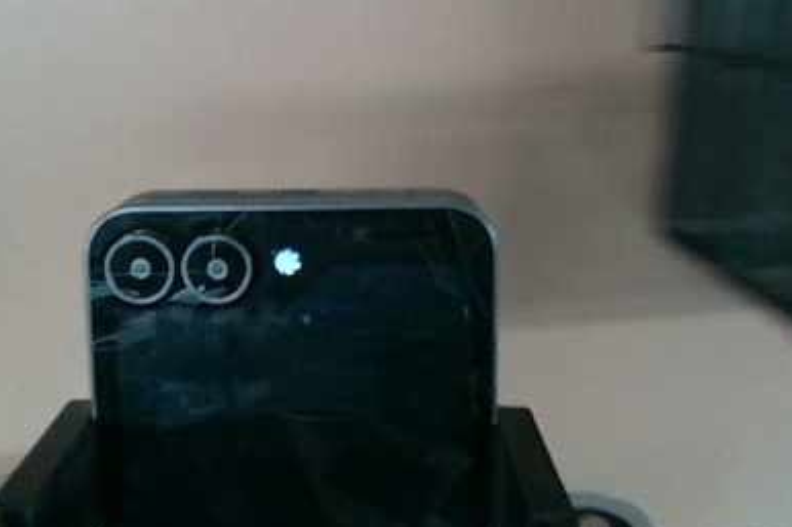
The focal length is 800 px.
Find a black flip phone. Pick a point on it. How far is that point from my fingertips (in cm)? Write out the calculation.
Where the fingertips would meet: pixel (305, 437), depth ≈ 16.4 cm
Black flip phone: pixel (296, 339), depth ≈ 14.1 cm
Forward = object depth - fingertip depth = 14.1 - 16.4 = -2.3 cm
Right of the fingertips ≈ 0.0 cm
Down from the fingertips ≈ -2.6 cm
Total distance = sqrt(forward^2 + right^2 + down^2) = sqrt((-2.3)^2 + 0.0^2 + (-2.6)^2) = 3.5 cm
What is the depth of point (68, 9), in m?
0.367
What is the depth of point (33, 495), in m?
0.121
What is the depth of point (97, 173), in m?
0.385
